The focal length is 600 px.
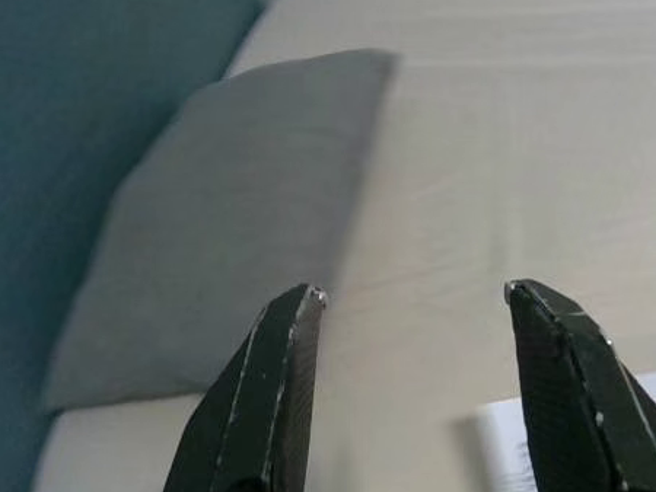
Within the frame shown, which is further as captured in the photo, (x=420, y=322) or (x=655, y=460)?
(x=420, y=322)

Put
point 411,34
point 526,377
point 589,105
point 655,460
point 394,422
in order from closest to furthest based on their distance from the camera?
point 655,460 → point 526,377 → point 394,422 → point 589,105 → point 411,34

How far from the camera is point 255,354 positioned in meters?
0.086

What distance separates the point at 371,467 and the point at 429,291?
148mm

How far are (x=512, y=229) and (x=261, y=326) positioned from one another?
1.432 feet

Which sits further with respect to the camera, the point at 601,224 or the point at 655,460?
the point at 601,224

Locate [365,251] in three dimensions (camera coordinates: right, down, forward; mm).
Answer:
(34, 5, 545)

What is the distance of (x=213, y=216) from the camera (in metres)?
0.484

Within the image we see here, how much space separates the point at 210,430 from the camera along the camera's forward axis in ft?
0.248

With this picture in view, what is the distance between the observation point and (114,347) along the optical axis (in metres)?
0.475

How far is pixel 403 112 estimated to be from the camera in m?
0.661

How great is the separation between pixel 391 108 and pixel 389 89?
0.036 metres

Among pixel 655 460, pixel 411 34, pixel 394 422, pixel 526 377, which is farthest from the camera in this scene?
pixel 411 34

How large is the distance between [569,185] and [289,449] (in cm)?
48.2

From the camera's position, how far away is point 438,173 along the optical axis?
575 mm

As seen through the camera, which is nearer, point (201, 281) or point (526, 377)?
point (526, 377)

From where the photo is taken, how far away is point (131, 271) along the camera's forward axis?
1.602 ft

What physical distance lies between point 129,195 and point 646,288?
0.429 metres

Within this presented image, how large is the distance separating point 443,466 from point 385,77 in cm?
41.1

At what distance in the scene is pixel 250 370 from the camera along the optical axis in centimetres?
8.3

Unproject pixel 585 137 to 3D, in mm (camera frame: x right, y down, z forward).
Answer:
(237, -100, 536)

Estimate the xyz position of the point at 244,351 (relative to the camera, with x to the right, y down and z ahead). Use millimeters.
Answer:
(-12, 15, 87)

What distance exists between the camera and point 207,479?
6.9 centimetres
